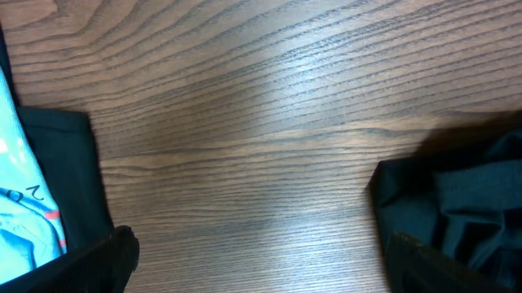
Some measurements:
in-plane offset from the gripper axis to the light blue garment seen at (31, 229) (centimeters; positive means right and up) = [-18, -8]
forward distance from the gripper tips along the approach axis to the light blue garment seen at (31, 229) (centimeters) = 9
